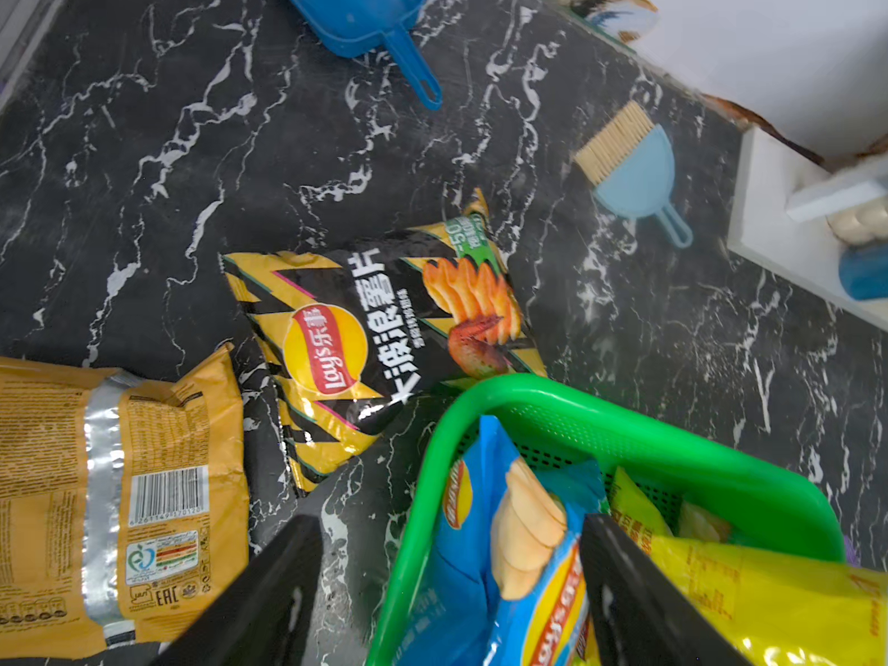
Assuming grippers parked at each side edge of the image and the closer one picks things up, will the left gripper pick up the yellow chips bag located at (112, 491)?
=> Yes
To slide the yellow chips bag located at (112, 491) toward the centre of the photo, which side of it should you push on, left or right?
=> Left
